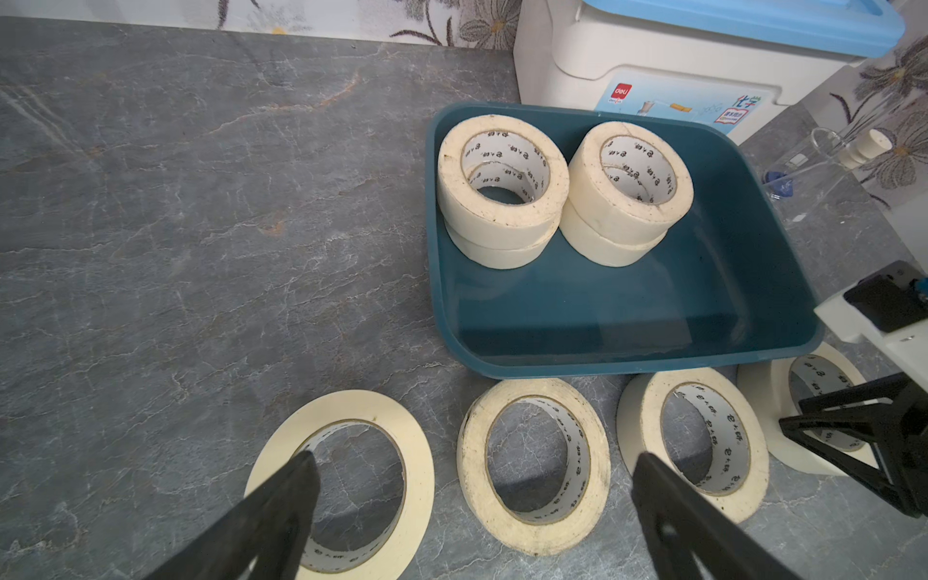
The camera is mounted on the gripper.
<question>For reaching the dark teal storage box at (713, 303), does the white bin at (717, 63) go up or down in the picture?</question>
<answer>down</answer>
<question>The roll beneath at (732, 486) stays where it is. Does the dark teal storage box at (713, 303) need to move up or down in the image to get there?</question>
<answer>down</answer>
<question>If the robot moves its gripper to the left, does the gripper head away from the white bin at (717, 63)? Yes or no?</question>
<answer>yes</answer>
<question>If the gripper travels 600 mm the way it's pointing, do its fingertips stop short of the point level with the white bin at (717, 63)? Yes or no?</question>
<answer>no</answer>
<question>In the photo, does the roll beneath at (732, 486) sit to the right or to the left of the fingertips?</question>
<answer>right</answer>
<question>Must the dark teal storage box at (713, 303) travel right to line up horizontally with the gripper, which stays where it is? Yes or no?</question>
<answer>no</answer>
